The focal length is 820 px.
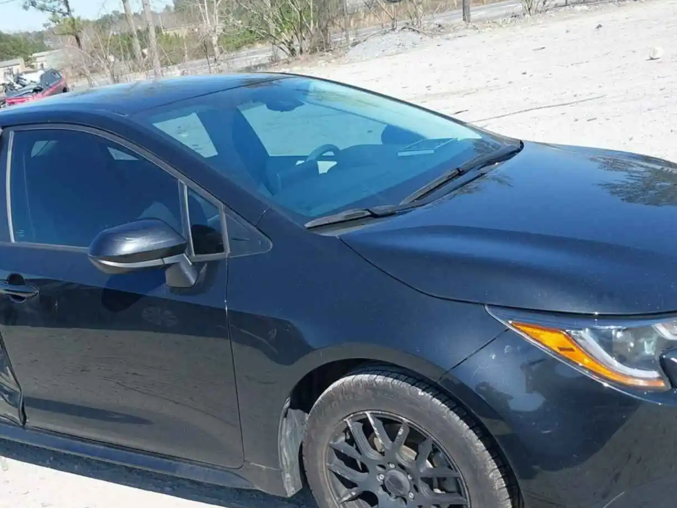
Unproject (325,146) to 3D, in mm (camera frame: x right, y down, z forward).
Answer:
(-58, -462, 3544)

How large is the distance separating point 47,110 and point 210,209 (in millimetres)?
1125

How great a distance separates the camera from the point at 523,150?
374cm

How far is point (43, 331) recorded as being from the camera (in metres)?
3.33

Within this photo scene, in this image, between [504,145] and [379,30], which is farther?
[379,30]

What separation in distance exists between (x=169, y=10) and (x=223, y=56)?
4.08m

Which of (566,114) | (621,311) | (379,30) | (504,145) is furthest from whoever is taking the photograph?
(379,30)

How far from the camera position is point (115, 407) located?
3.24 meters

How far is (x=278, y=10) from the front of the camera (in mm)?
27172

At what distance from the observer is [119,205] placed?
3.21m

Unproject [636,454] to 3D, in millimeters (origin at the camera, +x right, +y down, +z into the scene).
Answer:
(830, 557, 2289)

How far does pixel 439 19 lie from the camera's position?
2928 centimetres

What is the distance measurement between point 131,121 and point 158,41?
32043 mm

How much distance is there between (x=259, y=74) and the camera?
421 centimetres

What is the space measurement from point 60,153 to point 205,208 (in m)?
0.87

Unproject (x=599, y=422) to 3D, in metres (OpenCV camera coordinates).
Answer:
(0.72, 0.47, 2.27)

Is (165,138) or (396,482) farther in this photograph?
(165,138)

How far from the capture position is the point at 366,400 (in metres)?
2.58

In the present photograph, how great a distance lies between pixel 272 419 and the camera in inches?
111

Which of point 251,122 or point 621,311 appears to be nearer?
point 621,311

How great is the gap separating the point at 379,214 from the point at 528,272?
25.6 inches

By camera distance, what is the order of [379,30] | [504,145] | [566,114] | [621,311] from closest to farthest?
1. [621,311]
2. [504,145]
3. [566,114]
4. [379,30]

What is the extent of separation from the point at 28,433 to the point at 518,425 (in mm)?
2303
